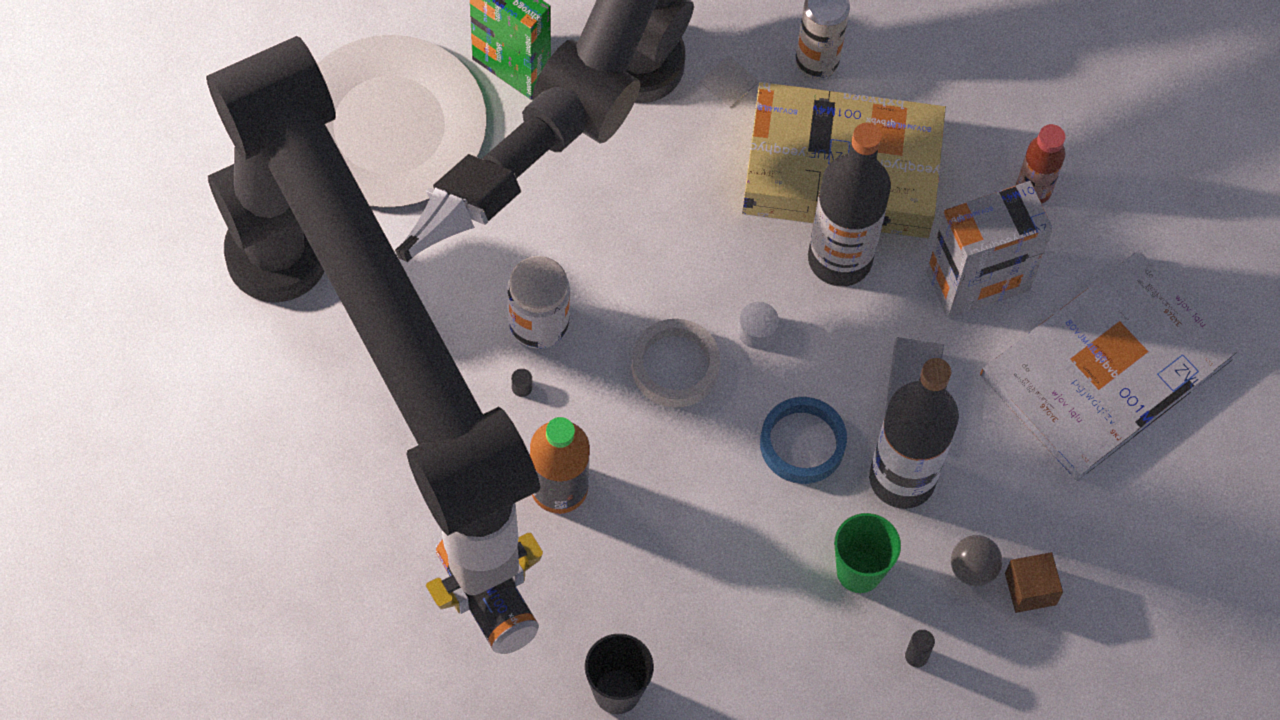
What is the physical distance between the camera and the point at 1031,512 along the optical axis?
10.539 feet

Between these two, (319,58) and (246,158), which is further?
(319,58)

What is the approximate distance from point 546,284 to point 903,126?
475 millimetres

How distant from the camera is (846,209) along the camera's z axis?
3142 millimetres

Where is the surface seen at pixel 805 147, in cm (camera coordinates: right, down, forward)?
(19.1, -24.5, 332.0)

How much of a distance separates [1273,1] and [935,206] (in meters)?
0.535

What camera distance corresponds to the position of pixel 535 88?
312.7 centimetres

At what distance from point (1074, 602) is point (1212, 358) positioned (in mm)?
334

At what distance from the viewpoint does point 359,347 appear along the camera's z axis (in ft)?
10.716

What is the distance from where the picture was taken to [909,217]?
3300 mm

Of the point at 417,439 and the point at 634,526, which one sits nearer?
the point at 417,439

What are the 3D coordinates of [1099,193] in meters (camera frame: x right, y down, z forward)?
(0.539, -0.195, 3.374)

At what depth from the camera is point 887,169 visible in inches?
130.40

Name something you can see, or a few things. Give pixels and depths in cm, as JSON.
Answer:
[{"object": "cylinder", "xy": [758, 325], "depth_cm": 325.7}]

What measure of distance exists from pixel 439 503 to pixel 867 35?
1050mm

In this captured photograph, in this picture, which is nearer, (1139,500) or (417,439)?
(417,439)

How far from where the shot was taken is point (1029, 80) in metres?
3.431

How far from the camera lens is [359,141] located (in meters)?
3.366
